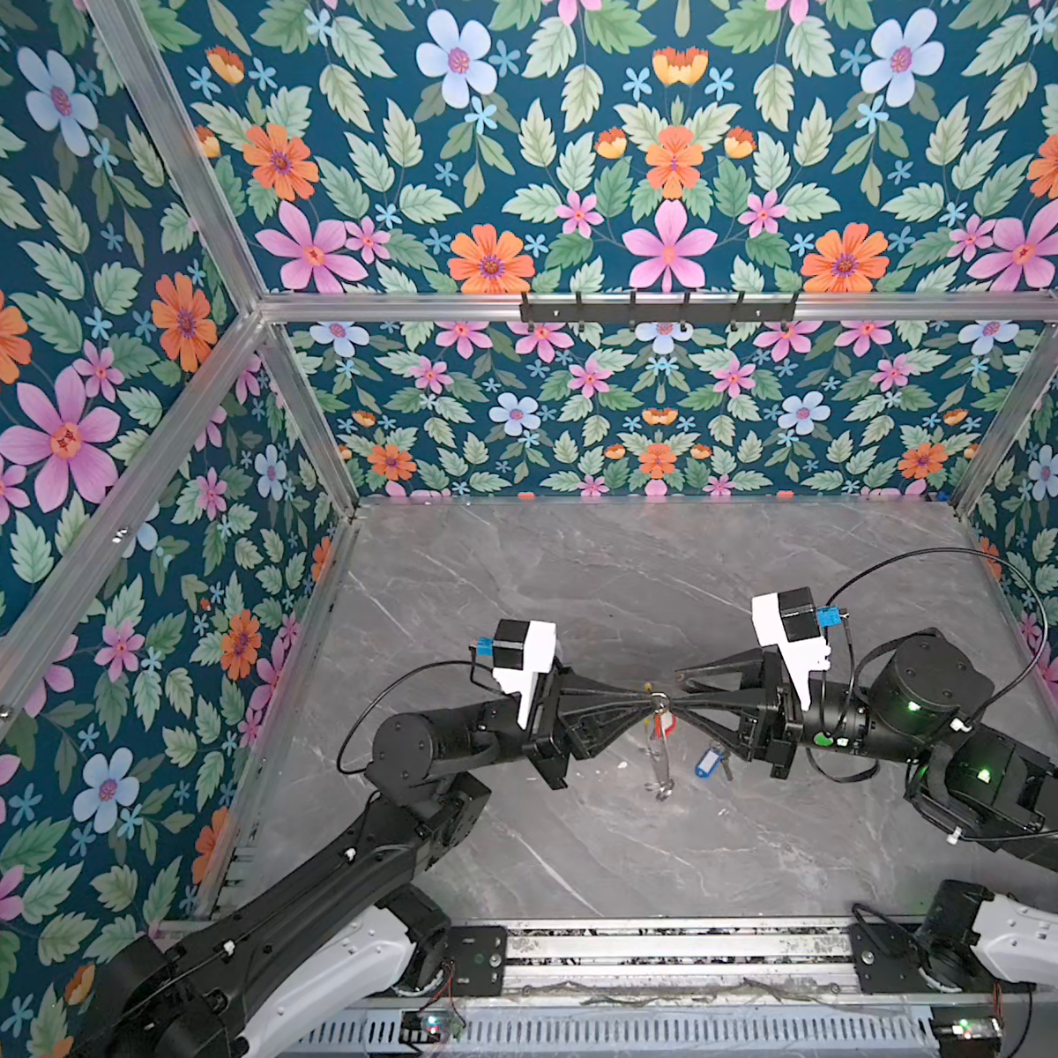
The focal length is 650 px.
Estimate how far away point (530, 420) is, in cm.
113.1
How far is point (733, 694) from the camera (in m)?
0.52
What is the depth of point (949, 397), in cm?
110.1
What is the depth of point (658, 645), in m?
1.04
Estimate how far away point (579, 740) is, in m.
0.56
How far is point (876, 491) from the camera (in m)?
1.27
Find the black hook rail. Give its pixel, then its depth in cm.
(687, 313), 94.1 cm
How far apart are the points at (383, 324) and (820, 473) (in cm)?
80.4
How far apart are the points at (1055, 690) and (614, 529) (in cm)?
77.2
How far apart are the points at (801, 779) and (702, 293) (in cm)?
71.1
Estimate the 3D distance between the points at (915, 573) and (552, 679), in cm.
80.1
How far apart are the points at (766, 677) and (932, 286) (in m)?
0.73
